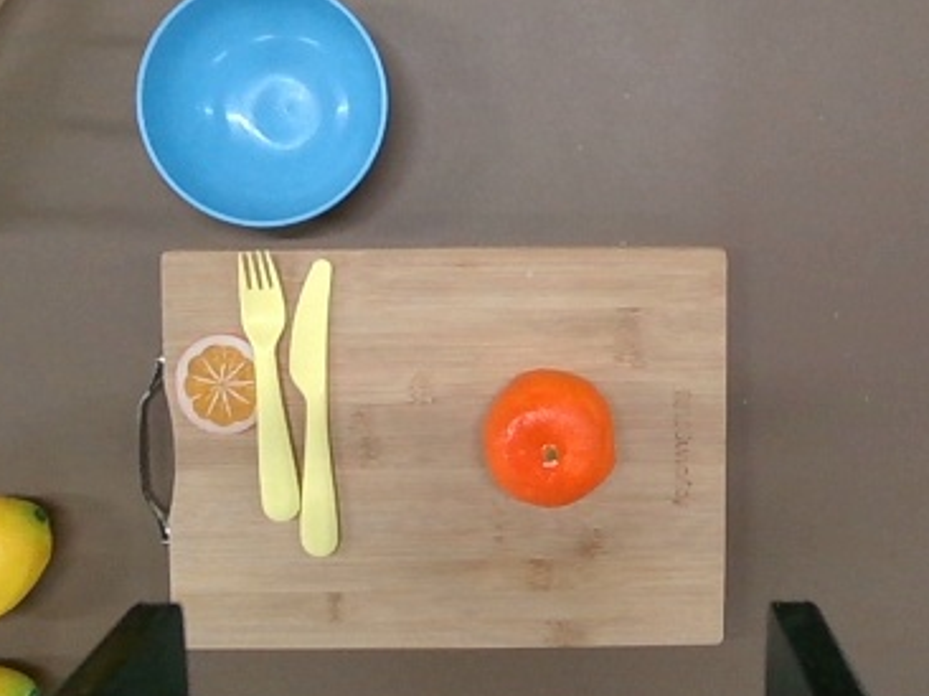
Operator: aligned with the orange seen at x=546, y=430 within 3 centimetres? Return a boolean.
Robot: false
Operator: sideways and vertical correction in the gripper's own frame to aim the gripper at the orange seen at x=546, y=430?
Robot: It's 1.3 centimetres right and 6.3 centimetres down in the gripper's frame.
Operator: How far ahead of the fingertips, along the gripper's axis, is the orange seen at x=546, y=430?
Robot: Roughly 35.3 centimetres.
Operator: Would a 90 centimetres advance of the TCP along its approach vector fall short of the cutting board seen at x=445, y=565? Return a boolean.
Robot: false
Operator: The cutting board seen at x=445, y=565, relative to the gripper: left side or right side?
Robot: Left, as far as I can tell.
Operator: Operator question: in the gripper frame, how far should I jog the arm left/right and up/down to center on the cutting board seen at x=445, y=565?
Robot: It's 4.7 centimetres left and 15.8 centimetres down.
